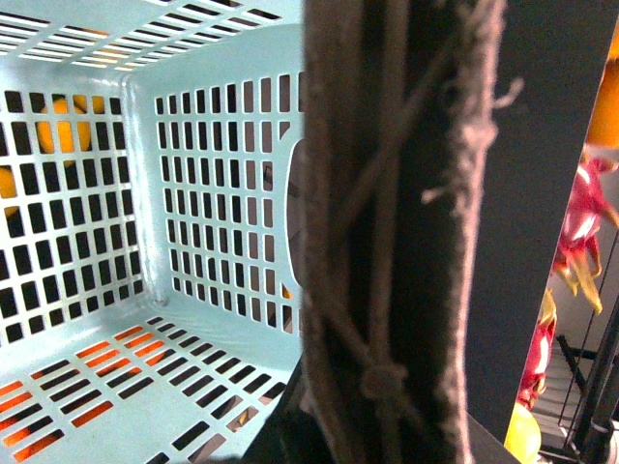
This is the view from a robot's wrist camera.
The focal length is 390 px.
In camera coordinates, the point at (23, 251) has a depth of 27.0cm.
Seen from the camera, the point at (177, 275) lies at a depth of 34.9cm.
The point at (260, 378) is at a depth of 28.8cm.
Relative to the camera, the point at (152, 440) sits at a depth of 23.9cm.
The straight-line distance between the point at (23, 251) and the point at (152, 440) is 15.9cm.
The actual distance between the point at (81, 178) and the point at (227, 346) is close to 17.2cm.
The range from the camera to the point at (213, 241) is 32.0cm.
